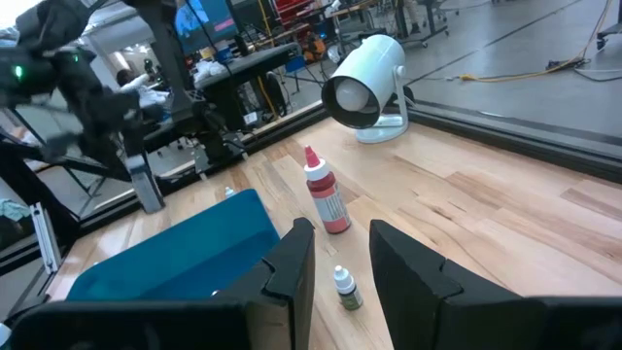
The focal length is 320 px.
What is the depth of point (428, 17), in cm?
432.1
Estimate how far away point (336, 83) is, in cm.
53.1
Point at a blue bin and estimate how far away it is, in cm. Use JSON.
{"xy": [189, 262], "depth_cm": 44.7}
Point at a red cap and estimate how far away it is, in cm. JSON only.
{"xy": [312, 157], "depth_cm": 36.6}
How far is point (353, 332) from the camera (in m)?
0.282
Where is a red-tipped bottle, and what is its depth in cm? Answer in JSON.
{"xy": [323, 185], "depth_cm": 36.9}
